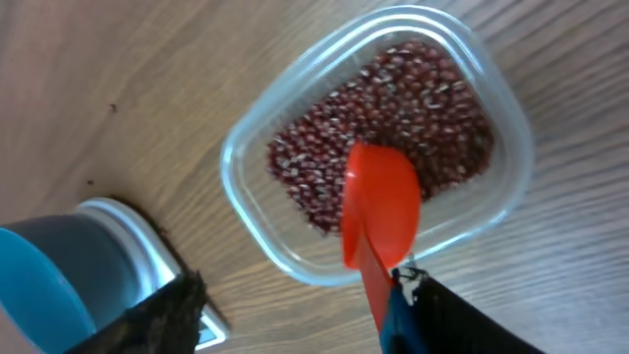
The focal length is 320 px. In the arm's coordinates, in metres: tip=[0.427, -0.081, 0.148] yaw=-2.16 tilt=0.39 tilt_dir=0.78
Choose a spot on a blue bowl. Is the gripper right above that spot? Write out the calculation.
Blue bowl: pixel (44, 308)
Going straight down, the gripper lands at: (392, 156)
Error right in the image ≈ -0.365 m
Error up in the image ≈ -0.207 m
Image right, in the arm's axes = (cos(yaw), sin(yaw)) = (cos(-2.16), sin(-2.16)) = (-0.556, -0.831)
Image up, in the arm's axes = (-sin(yaw), cos(yaw)) = (0.831, -0.556)
Move = error right × image right + error up × image up = -0.365 × (-0.556, -0.831) + (-0.207) × (0.831, -0.556) = (0.031, 0.418) m
Target = tip + move = (0.427, -0.081) + (0.031, 0.418) = (0.458, 0.337) m
Length of the move = √(0.031² + 0.418²) = 0.419 m
Lined up (within 0.02 m)? 0.419 ≥ 0.02, so no
